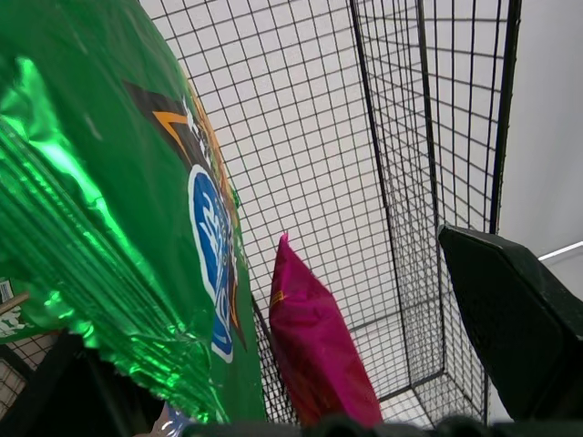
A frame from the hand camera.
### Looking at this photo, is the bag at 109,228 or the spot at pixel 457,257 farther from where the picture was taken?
The spot at pixel 457,257.

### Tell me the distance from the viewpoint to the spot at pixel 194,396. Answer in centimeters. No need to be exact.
7 centimeters.

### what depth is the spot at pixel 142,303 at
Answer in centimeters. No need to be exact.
6 centimeters.

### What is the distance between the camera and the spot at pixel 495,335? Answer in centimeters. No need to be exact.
8 centimeters.

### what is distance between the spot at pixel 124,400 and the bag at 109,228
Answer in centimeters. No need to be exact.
3 centimeters.

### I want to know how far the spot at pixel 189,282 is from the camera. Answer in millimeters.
71 millimeters.

